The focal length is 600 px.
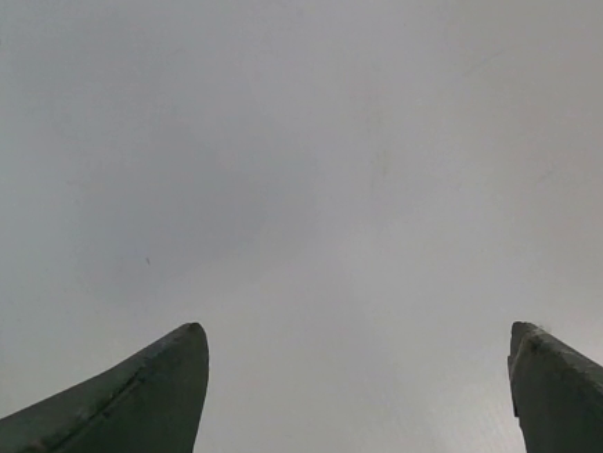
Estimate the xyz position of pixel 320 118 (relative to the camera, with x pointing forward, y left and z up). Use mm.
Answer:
(293, -10, 52)

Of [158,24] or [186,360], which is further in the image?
[158,24]

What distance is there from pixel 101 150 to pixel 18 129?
43mm

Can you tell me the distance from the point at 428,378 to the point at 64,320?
184 millimetres

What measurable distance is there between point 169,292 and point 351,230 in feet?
0.31

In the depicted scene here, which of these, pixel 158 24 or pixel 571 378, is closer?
pixel 571 378

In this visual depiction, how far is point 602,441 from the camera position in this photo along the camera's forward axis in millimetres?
85

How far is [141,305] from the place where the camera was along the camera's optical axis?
30.3 cm

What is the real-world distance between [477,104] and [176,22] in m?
0.15

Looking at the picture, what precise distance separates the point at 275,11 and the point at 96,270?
155 millimetres

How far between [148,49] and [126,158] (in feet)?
0.18

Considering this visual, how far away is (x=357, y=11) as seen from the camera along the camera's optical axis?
291 millimetres

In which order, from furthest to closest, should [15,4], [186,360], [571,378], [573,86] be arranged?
[15,4], [573,86], [186,360], [571,378]

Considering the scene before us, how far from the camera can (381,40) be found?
0.949ft

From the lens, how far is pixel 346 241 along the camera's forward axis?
291 mm

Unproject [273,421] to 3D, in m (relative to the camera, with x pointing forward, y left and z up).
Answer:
(0.294, 0.014, -0.098)

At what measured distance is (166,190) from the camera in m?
0.30

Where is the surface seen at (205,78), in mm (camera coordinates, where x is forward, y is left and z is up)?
(300, 46, 72)

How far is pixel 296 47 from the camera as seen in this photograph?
294mm

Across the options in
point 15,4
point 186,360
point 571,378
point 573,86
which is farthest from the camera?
point 15,4

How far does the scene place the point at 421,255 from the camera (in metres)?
0.29

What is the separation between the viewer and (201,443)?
0.980 feet
